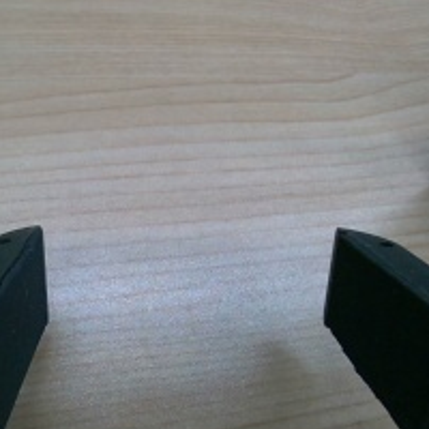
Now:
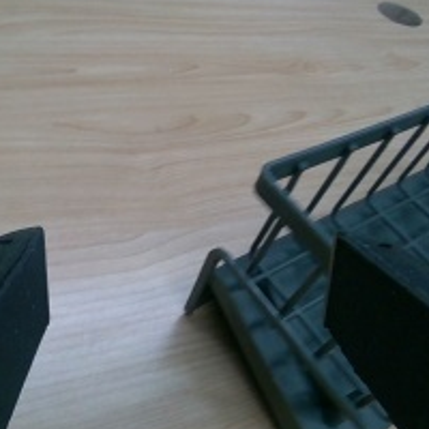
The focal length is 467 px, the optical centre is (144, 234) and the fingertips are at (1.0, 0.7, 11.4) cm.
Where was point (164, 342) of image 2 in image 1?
[407, 222]
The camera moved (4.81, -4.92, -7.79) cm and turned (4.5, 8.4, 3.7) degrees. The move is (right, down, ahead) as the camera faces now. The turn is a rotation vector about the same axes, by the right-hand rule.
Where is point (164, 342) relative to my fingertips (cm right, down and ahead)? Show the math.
Same point in image 1: (407, 222)
Lens distortion: small
Corrected for the turn = (407, 222) rotated by (-4.5, -8.4, -3.7) degrees = (323, 245)
Shift in x = 323 - 164 = 159 px
Pixels from centre = 323 - 144 = 179 px
Depth = (focal length * move right - pixels from centre * move ahead) / shift = (467 * 4.81 - 179 * (-7.79)) / 159 = (2246.27 - (-1394.41)) / 159 = 3640.68 / 159 = 22.9 cm
Right of the camera = (x - centre x) * depth / focal length = (164 - 144) * 22.9 / 467 = 1.0 cm
Down from the camera = (y - centre y) * depth / focal length = (342 - 234) * 22.9 / 467 = 5.3 cm
From the fingertips = (right, down, depth) - fingertips = (1.0, 5.3, 22.9) - (1.0, 0.7, 11.4) = (0.0, 4.6, 11.5) cm
Between the fingers? no
